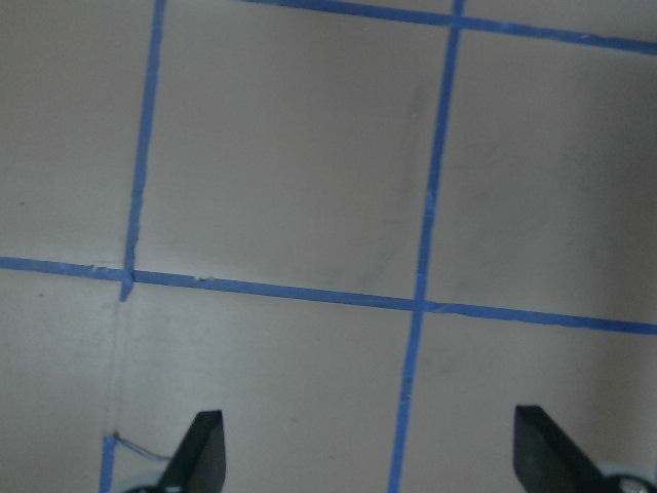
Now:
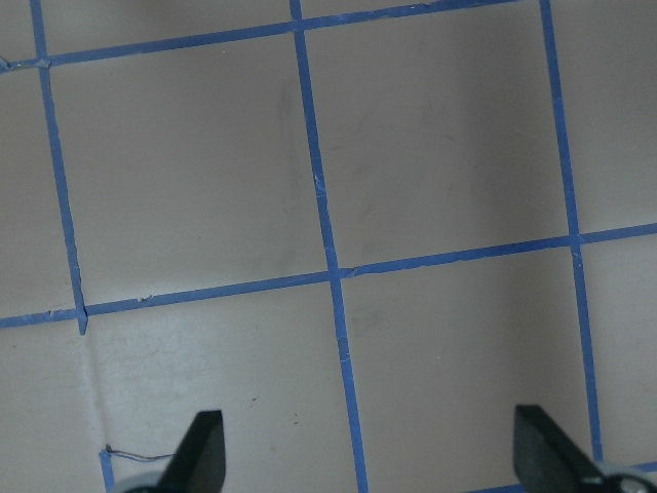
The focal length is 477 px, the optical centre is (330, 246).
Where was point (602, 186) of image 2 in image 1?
out of view
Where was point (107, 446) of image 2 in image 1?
[115, 431]
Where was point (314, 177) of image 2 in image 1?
[426, 193]
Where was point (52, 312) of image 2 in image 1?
[95, 268]
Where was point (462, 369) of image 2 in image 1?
hidden
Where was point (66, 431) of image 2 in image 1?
[73, 404]
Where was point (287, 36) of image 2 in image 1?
[442, 30]
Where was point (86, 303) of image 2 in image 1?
[136, 267]
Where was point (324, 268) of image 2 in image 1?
[410, 296]
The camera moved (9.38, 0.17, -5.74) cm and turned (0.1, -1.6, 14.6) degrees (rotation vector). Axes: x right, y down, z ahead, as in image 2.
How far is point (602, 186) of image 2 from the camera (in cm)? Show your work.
Same point in image 1: out of view, so can't triangulate
Depth ≈ 46.3 cm
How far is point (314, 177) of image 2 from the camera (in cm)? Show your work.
Same point in image 1: (426, 193)
Lens distortion: small
With the camera's turn undone = (426, 193) rotated by (-0.1, 1.6, -14.6) degrees = (423, 169)
Parallax in x = 423 - 314 = 109 px
Pixels from centre = 423 - 330 = 93 px
Depth = (focal length × move right - pixels from centre × move ahead) / parallax = (477 × 9.38 - 93 × (-5.74)) / 109 = (4474.26 - (-533.82)) / 109 = 5008.08 / 109 = 45.9 cm
